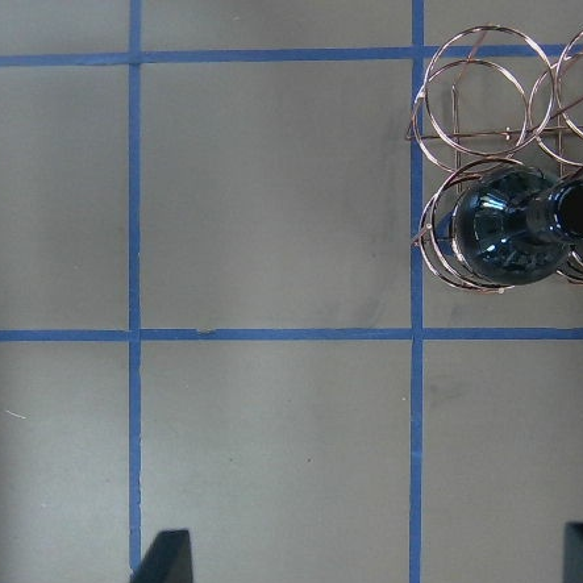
To reach the bottle at x=516, y=223, the hand has to go right.
The axial distance from the jaws to the bottle at x=516, y=223 is 17.5 centimetres.
From the hand camera's perspective, the bottle at x=516, y=223 is offset from the gripper centerline by 9.3 centimetres up.
